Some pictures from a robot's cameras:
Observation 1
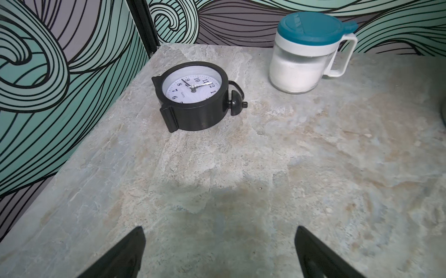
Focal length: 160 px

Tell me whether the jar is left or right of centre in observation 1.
right
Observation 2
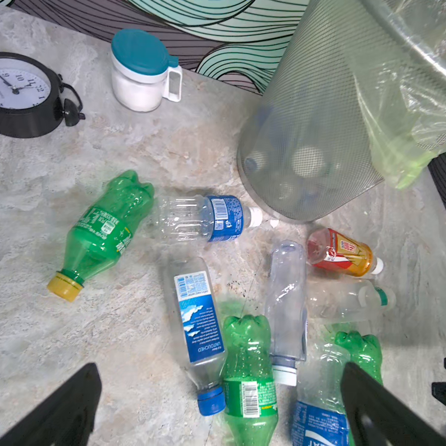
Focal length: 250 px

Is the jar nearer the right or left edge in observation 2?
left
